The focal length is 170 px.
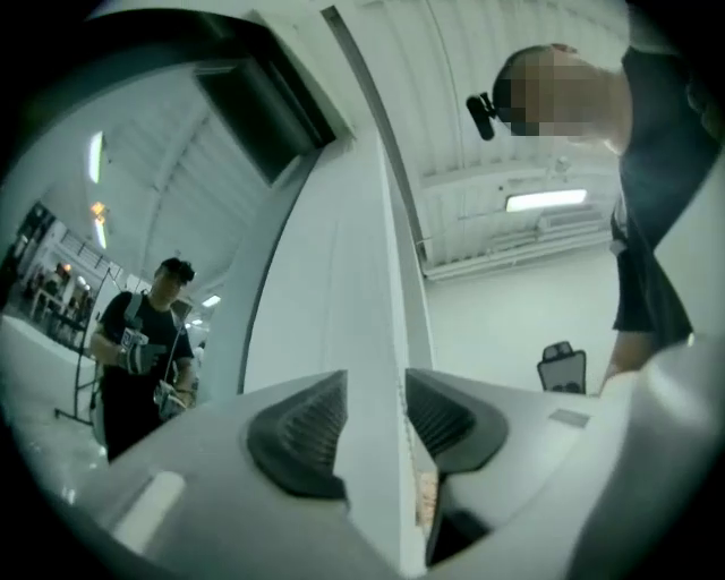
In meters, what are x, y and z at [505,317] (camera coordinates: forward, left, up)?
(1.931, -1.859, -0.413)

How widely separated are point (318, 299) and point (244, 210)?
2166 mm

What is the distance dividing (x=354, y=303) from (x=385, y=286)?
59 millimetres

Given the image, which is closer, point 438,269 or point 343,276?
point 343,276

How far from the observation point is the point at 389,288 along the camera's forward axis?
267 mm

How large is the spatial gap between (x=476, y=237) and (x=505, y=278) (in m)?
0.788

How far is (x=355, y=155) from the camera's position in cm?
59.2

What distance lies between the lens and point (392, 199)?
138.4cm

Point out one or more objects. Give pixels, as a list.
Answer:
- chain (406, 425)

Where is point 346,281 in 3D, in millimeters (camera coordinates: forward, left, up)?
(306, 42, 11)

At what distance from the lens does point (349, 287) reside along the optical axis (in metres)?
0.297

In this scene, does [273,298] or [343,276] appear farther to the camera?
[273,298]

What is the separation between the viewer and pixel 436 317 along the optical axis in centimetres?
233.5

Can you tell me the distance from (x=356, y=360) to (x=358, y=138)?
998 mm

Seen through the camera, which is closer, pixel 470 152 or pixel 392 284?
pixel 392 284

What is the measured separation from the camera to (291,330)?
1.006 ft

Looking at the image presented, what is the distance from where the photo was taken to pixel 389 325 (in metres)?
0.240

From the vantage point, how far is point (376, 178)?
1.446 ft
